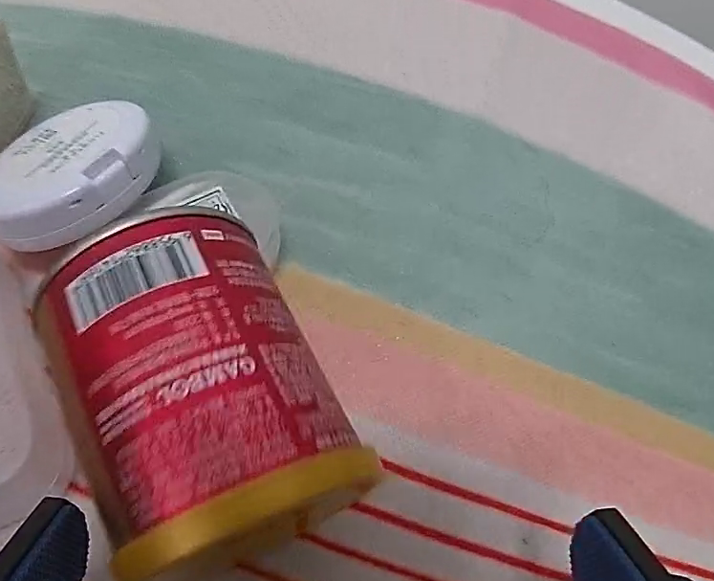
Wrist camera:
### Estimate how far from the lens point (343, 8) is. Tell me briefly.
Point (343, 8) sits 233 mm from the camera.

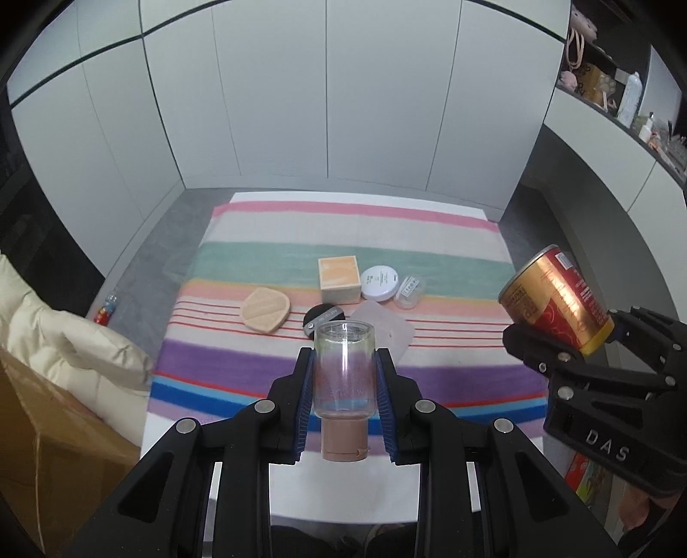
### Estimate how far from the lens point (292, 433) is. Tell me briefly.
Point (292, 433) sits 69 mm from the camera.

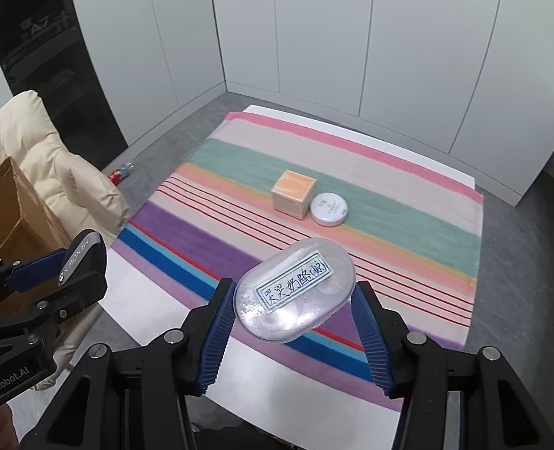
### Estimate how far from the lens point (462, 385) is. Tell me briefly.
Point (462, 385) sits 55 mm from the camera.

